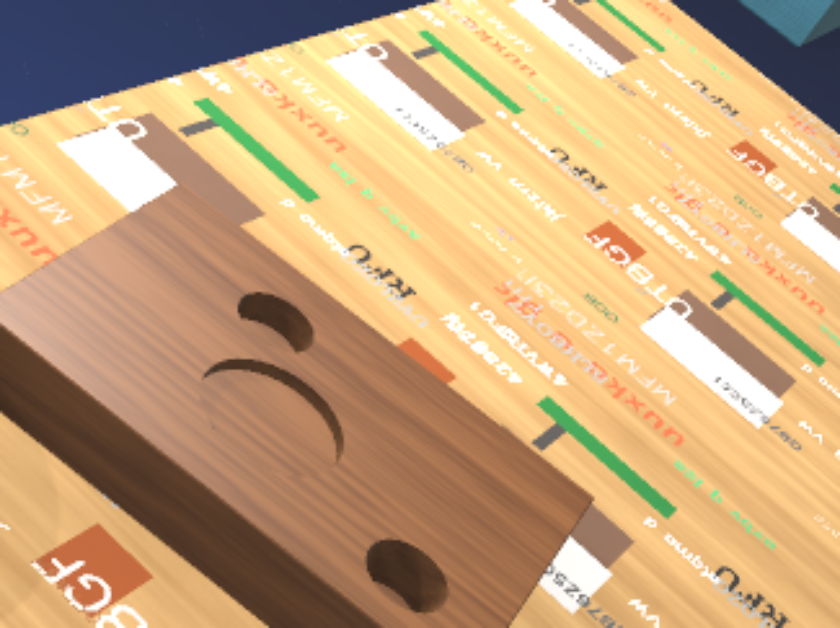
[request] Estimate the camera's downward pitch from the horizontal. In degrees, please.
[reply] Around 31 degrees.
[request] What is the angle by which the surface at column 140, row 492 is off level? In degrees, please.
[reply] Around 90 degrees.
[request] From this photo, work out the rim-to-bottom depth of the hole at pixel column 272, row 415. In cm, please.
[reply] Around 0.5 cm.
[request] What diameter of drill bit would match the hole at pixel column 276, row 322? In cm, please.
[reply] Around 2.7 cm.
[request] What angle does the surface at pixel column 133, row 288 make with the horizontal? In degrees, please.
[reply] Around 0 degrees.
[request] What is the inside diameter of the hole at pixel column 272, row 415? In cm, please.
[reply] Around 4.8 cm.
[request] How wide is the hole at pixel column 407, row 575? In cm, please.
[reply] Around 2.6 cm.
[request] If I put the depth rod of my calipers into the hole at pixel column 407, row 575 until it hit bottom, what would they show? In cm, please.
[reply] Around 1.8 cm.
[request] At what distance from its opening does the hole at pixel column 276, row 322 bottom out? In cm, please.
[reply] Around 1.2 cm.
